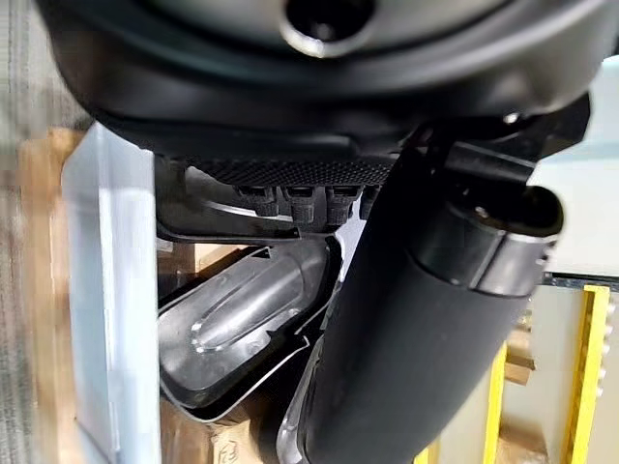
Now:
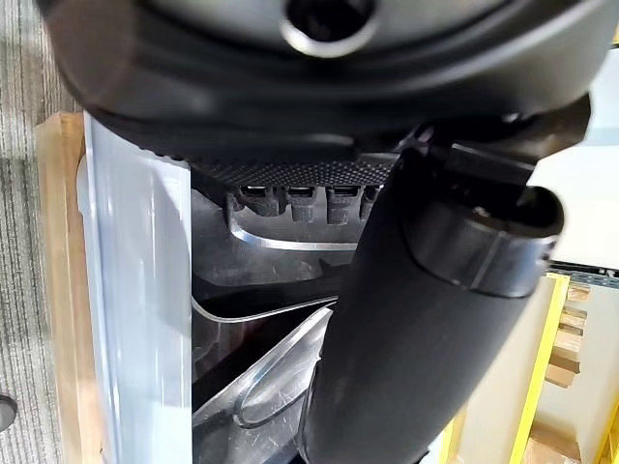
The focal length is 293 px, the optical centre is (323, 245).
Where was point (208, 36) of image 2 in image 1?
on the gripper
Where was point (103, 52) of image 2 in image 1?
on the gripper
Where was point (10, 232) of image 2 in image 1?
out of view
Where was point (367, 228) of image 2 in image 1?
on the gripper
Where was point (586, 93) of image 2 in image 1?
on the gripper
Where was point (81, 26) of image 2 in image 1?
on the gripper
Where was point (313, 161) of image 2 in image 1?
on the gripper
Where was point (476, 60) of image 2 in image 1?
on the gripper
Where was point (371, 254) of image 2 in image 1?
on the gripper
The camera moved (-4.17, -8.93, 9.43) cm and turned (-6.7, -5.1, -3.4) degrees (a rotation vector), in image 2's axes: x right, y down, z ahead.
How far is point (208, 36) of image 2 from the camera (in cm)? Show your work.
Match in image 1: it moves with the camera, so can't triangulate
Depth ≈ 4.2 cm
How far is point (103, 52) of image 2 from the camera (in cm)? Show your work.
Match in image 1: it moves with the camera, so can't triangulate
Depth ≈ 4.6 cm
